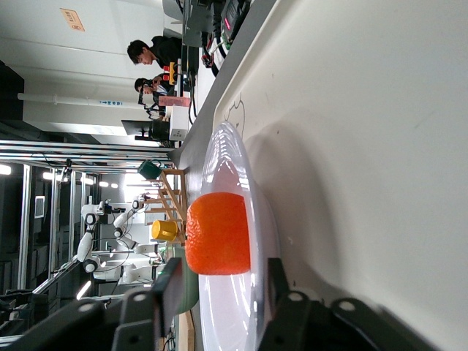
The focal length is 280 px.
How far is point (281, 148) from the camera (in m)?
0.196
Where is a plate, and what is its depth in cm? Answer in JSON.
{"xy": [235, 311], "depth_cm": 25.6}
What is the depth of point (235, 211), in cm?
21.4
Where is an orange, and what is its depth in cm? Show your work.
Position in the image: (216, 244)
Edges: (217, 192), (217, 274)
Apparent size = 274 − 192 = 82 px
True size ≈ 6.3 cm
Depth = focal length × true size / apparent size = 280 × 6.3 / 82 = 21.5 cm
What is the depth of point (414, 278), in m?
0.089
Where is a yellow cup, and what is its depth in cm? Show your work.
Position in the image: (163, 229)
Edges: (164, 239), (165, 220)
Apparent size = √((165 − 164)² + (239 − 220)²) = 19 px
True size ≈ 6.3 cm
Depth = focal length × true size / apparent size = 280 × 6.3 / 19 = 92.8 cm
